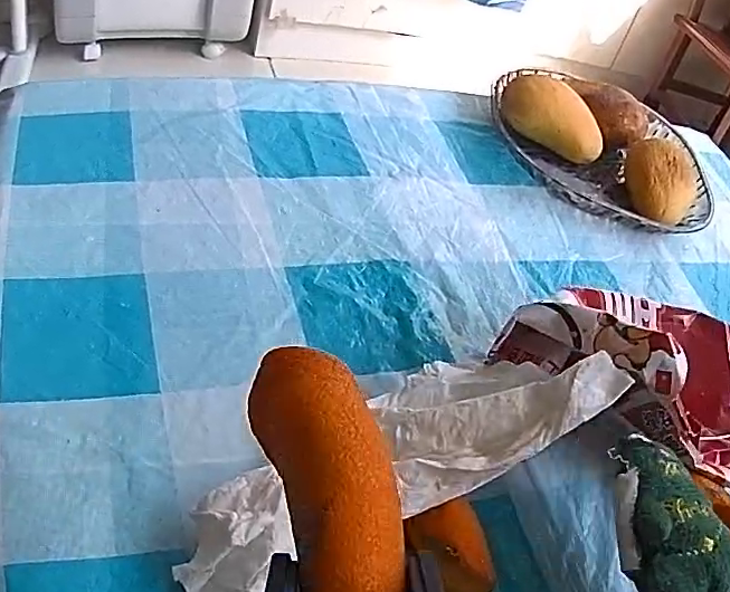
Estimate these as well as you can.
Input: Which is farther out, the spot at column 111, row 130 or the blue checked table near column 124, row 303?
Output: The spot at column 111, row 130.
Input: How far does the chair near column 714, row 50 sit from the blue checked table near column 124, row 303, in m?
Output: 1.416 metres.
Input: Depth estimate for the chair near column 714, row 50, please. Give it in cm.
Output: 126.5 centimetres.
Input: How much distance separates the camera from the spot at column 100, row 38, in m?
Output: 1.153 metres.
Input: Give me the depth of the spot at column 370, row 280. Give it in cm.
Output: 28.6 centimetres.
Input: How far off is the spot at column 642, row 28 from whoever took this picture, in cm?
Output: 141.3 centimetres.
